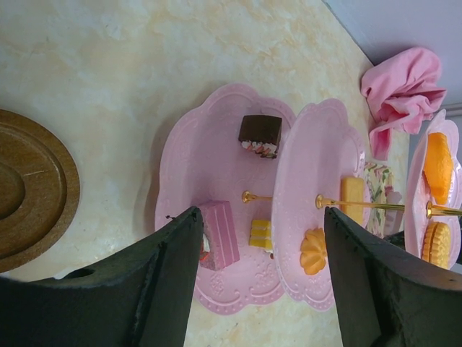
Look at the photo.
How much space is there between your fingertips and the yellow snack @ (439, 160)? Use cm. 15.1
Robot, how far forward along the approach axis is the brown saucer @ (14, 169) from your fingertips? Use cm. 5.8
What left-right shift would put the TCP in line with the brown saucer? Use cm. 17.2 to the left
